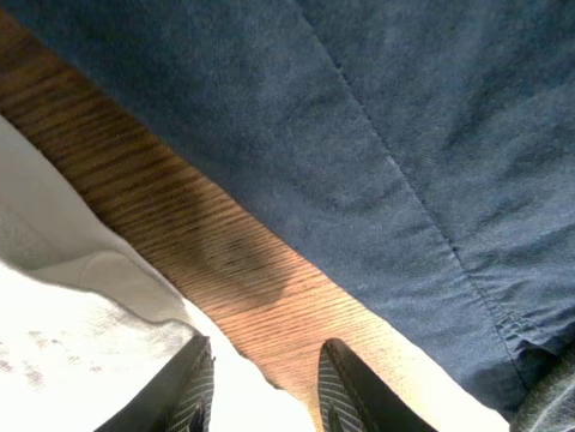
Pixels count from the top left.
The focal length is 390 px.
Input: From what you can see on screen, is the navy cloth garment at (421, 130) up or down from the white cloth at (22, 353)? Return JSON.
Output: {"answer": "up"}
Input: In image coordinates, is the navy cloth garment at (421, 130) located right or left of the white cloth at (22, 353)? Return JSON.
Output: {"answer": "right"}
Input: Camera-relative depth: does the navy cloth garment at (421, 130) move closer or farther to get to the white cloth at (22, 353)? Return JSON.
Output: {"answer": "farther"}
